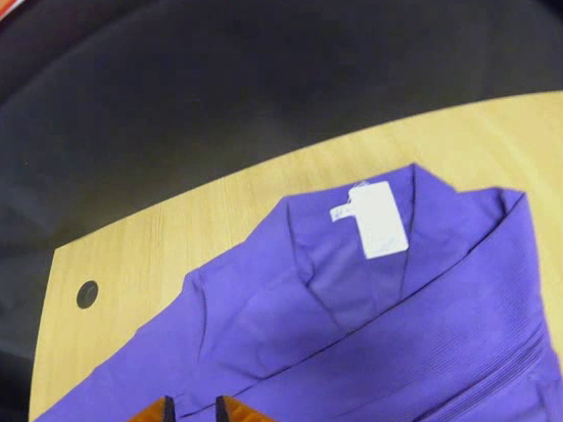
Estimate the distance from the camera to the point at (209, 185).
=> 19.7 in
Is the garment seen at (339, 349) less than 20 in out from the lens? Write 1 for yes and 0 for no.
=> 1
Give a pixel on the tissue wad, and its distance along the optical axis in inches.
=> No tissue wad visible
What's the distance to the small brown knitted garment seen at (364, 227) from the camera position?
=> Not in view
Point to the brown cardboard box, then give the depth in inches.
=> Can't see any brown cardboard box
